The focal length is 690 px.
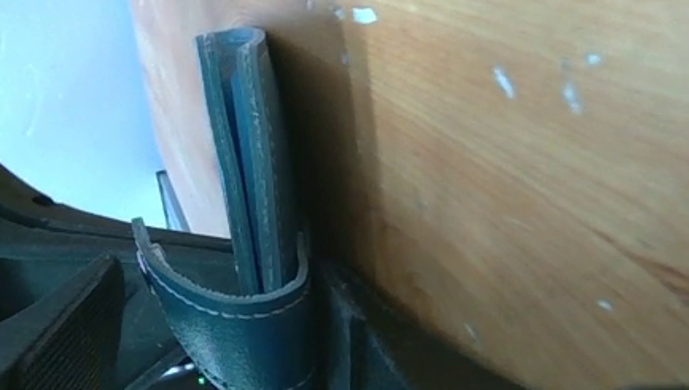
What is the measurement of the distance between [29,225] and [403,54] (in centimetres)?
14.6

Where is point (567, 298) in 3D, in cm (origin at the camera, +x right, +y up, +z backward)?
(2.3, -1.1, -7.6)

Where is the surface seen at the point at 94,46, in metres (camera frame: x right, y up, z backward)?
(-0.235, 0.139, -0.615)

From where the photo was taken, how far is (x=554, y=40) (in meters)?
0.068

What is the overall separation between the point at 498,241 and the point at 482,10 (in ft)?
0.090

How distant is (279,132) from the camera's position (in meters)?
0.139

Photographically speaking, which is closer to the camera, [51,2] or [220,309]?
[220,309]

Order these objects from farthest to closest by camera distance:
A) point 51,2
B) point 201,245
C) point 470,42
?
1. point 51,2
2. point 201,245
3. point 470,42

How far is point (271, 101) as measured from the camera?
0.458 feet

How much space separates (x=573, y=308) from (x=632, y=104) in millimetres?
24

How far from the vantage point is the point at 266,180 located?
131 millimetres

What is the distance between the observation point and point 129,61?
2.072ft

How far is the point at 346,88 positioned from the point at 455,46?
0.134 ft

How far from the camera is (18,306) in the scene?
190 millimetres

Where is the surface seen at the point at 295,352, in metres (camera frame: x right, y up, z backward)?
(-0.009, -0.029, -0.126)

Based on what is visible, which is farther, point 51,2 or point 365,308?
point 51,2

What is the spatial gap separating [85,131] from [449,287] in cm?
61.0

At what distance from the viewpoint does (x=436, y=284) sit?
0.350 ft

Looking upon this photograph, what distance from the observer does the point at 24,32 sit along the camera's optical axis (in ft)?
1.928

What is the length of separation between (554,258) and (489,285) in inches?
0.63

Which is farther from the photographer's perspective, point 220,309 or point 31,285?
point 31,285

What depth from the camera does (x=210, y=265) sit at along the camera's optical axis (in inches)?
6.83

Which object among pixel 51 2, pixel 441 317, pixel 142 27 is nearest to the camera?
pixel 441 317
